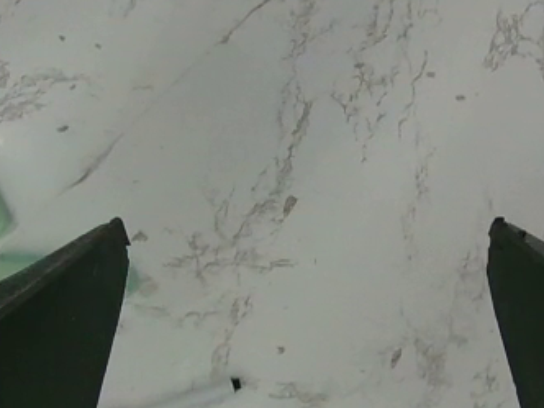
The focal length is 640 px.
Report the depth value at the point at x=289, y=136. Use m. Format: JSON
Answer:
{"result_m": 0.441}
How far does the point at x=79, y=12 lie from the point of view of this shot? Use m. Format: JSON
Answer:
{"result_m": 0.421}
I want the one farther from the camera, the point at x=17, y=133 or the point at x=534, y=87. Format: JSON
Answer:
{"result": "point at x=534, y=87"}
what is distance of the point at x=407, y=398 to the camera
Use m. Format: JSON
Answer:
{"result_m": 0.447}
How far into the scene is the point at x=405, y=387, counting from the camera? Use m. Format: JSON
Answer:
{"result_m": 0.447}
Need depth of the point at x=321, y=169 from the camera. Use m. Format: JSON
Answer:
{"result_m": 0.444}
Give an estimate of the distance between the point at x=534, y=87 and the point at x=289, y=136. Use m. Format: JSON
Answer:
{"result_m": 0.198}
